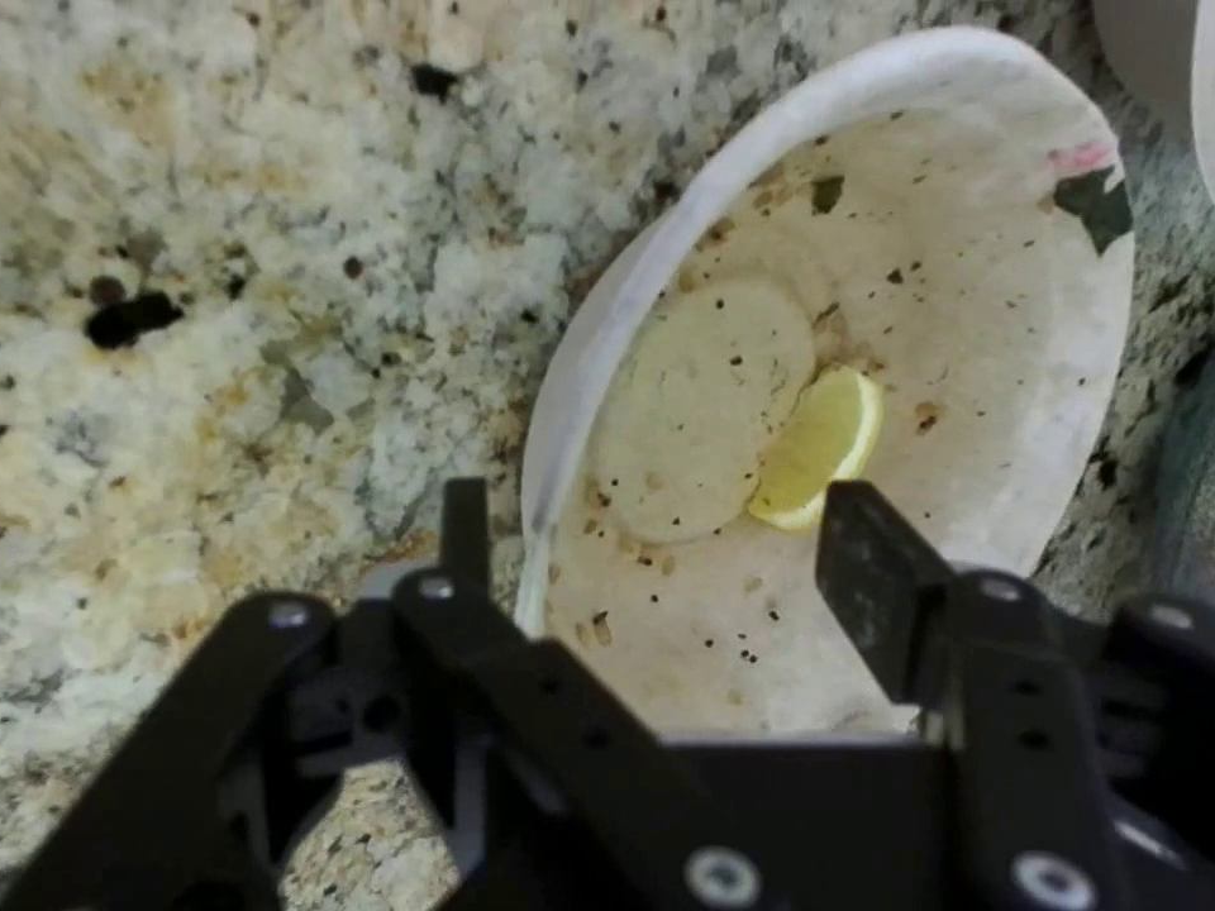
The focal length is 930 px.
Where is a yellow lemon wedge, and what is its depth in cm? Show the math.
Pixel: (823, 443)
Edges: (772, 526), (866, 376)
Span in pixels = √((866 - 772)² + (526 - 376)²) = 177 px
Actual span ≈ 5.3 cm
Distance from the camera = focal length · actual span / span in pixels = 930 · 5.3 / 177 = 27.8 cm
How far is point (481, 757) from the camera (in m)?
0.100
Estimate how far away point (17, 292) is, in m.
0.168
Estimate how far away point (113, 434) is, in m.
0.187
